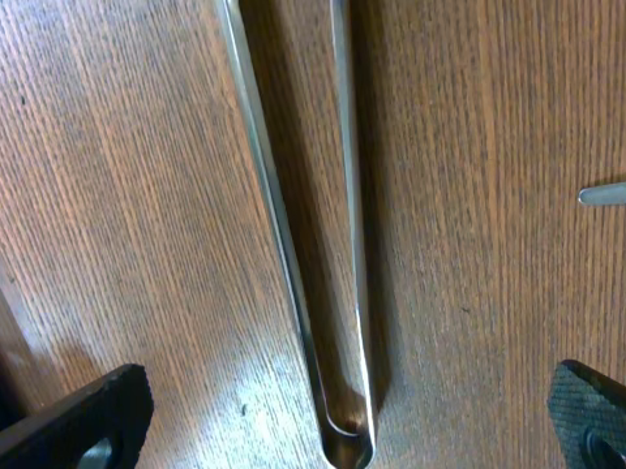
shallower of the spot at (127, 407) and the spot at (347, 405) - the spot at (127, 407)
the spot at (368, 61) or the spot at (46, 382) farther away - the spot at (46, 382)
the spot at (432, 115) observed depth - 13 cm
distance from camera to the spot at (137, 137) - 15 cm
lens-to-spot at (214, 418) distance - 19 cm
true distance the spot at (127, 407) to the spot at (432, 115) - 11 cm
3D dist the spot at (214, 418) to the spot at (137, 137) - 12 cm
